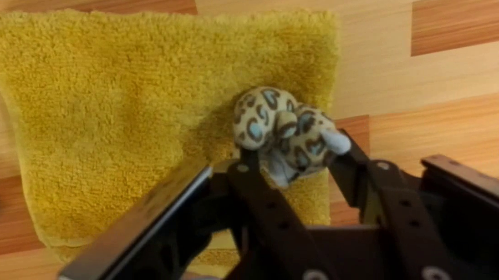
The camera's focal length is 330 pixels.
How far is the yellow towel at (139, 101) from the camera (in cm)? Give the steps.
Actual size ≈ 18.8 cm
Edge pixels: (16, 143), (337, 36)
Size in pixels = √((337 - 16)² + (143 - 36)²) = 338 px
Depth = focal length × actual size / size in pixels = 330 × 18.8 / 338 = 18.4 cm
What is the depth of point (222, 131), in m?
0.187
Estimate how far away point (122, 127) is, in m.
0.187
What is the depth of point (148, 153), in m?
0.193
